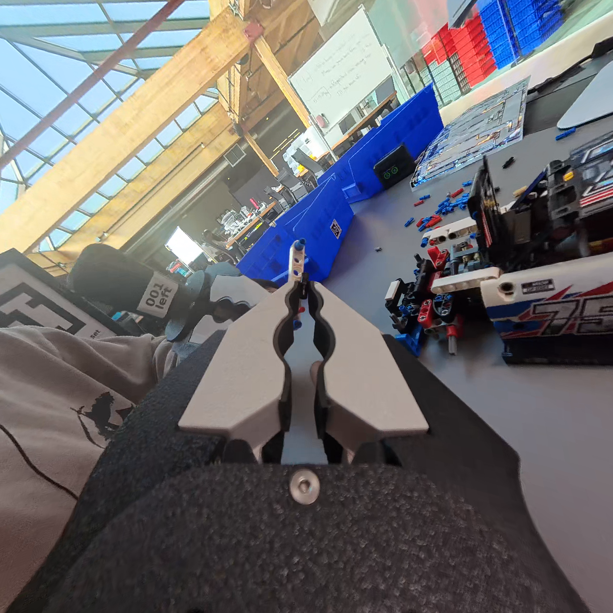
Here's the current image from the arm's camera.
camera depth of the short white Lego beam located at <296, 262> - 15.5 centimetres
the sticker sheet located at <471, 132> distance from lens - 42.8 centimetres
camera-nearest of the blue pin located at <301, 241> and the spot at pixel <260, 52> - the blue pin located at <301, 241>
